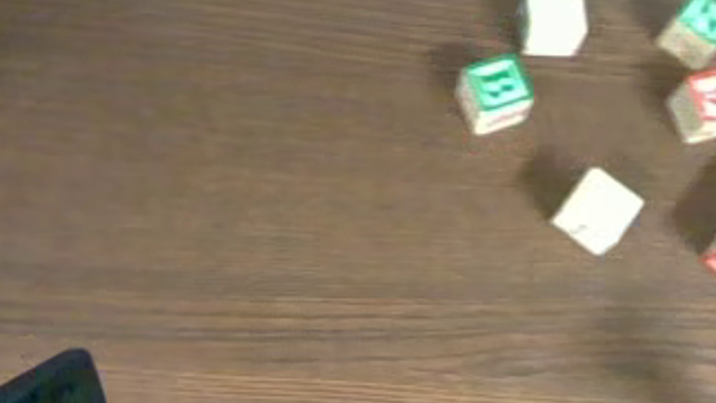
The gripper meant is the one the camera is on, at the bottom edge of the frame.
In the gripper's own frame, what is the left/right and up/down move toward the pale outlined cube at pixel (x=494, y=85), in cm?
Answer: right 1.5; down 8.0
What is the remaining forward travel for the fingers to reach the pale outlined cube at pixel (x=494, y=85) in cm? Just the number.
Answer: 29.6
